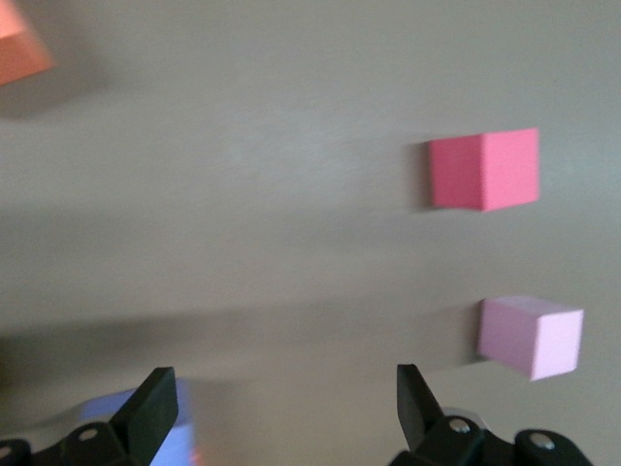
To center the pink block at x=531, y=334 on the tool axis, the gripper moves 20.7 cm to the right and 4.9 cm down.
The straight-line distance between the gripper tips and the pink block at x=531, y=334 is 26.8 cm.
